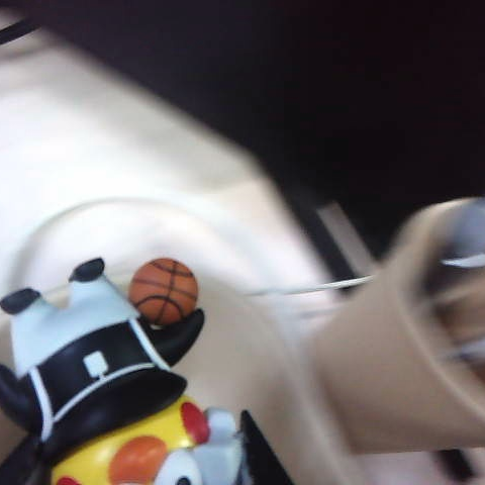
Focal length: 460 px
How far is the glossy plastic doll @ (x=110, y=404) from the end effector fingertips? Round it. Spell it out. two centimetres
